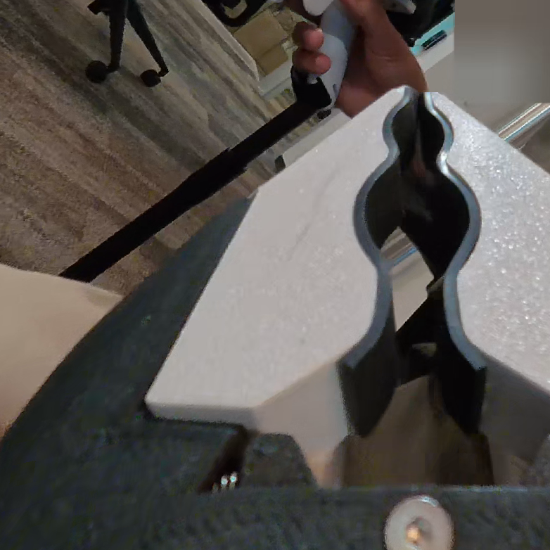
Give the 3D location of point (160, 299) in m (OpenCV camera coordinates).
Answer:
(-0.014, 0.002, 0.087)

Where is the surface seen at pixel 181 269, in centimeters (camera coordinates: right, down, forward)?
(-1.2, -0.2, 9.0)

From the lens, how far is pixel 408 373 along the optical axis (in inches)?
12.88

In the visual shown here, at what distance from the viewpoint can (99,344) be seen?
83 mm

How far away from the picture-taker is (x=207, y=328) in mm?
82

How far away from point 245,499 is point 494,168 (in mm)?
65

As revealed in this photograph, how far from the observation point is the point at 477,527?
0.054 meters

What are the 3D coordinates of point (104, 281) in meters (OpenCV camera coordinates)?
(-0.356, -0.010, 1.462)

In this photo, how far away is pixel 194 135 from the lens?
2457mm

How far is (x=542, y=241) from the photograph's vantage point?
0.081 metres

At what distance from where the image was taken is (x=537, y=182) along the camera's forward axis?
3.54 inches

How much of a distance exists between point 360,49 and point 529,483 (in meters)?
0.393

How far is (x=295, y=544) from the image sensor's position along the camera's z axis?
0.057 metres

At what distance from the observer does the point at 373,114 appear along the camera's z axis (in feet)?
0.374

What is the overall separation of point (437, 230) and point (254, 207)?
29.6 cm
